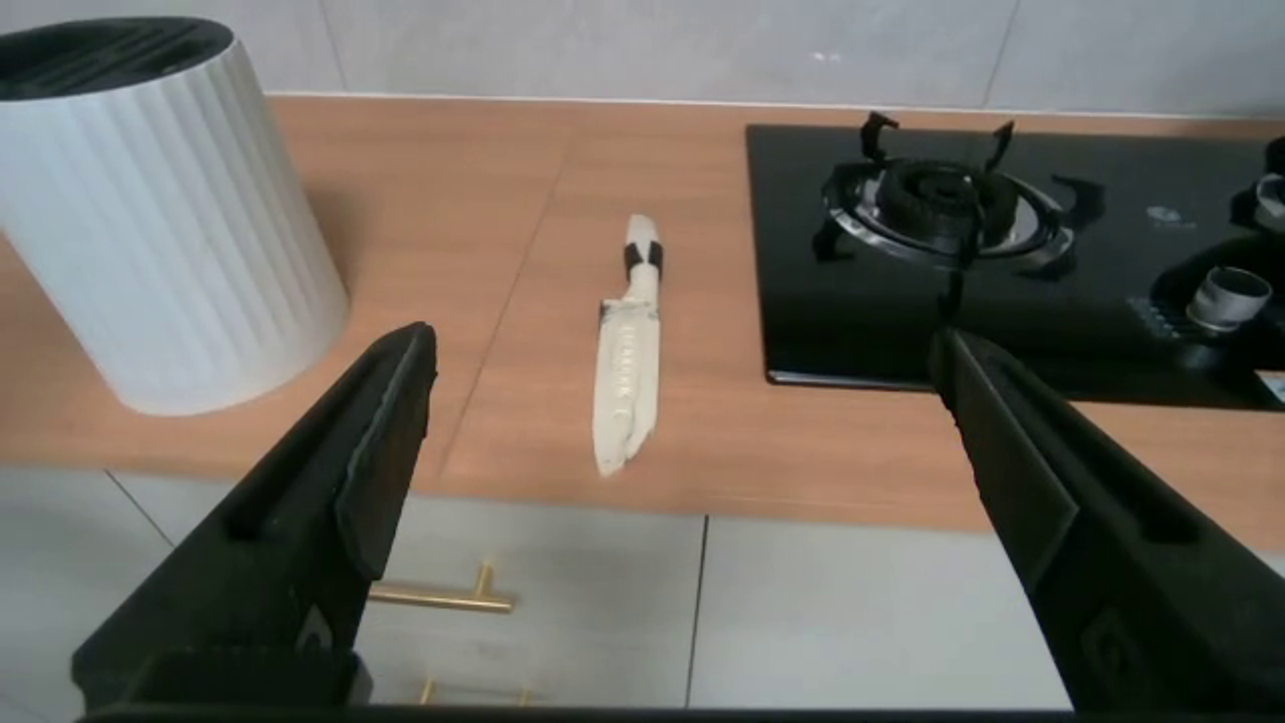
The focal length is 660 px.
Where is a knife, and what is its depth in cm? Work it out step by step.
Pixel: (629, 346)
Endpoints: (598, 343), (660, 347)
Apparent span = √((660 − 598)² + (347 − 343)²) = 62 px
Real span ≈ 4.1 cm
Depth = focal length × real span ÷ apparent span = 660 × 4.1 ÷ 62 = 43.6 cm
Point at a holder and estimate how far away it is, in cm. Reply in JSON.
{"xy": [161, 203], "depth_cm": 32.5}
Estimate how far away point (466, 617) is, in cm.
48.5
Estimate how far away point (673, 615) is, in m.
0.455
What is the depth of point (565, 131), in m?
0.728
